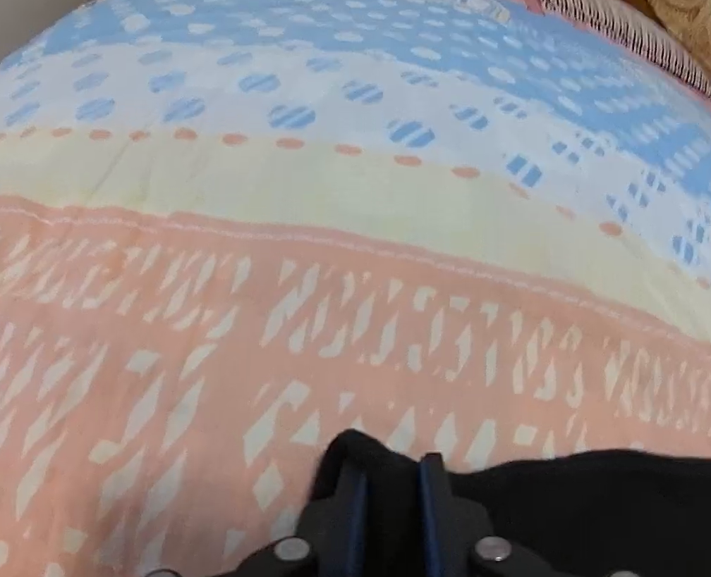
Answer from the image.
Estimate how far from the lens the bedspread at column 336, row 299 is. Answer in a sentence. -> The picture puts the bedspread at column 336, row 299 at a depth of 17.0cm.
Let me know whether the spot at pixel column 195, row 553 is farther from the camera than 4cm. Reply YES or NO. -> YES
Could you work out the distance between the spot at pixel column 513, row 1 and the bedspread at column 336, row 299? Answer in a sentence. -> The spot at pixel column 513, row 1 and the bedspread at column 336, row 299 are 102.6cm apart.
depth from camera for the spot at pixel column 210, row 563
Answer in a sentence. -> In camera coordinates, the spot at pixel column 210, row 563 has a depth of 10.2cm.
Distance, the spot at pixel column 195, row 553 to the spot at pixel column 210, row 563? Answer in a sentence. -> Going straight from the spot at pixel column 195, row 553 to the spot at pixel column 210, row 563 covers 0.5cm.
Need to know if the spot at pixel column 415, row 361 is further from the camera than the spot at pixel column 513, row 1. Reply YES or NO. -> NO
How long would a straight line from the spot at pixel column 389, row 246 to the spot at pixel column 405, row 203 be? Answer in a sentence. -> In the real scene, the spot at pixel column 389, row 246 and the spot at pixel column 405, row 203 are separated by 3.2cm, point to point.
what's the real distance the spot at pixel column 415, row 361 to the spot at pixel column 47, row 346
Answer in a sentence. -> Measured in 3D, the distance from the spot at pixel column 415, row 361 to the spot at pixel column 47, row 346 is 14.3cm.
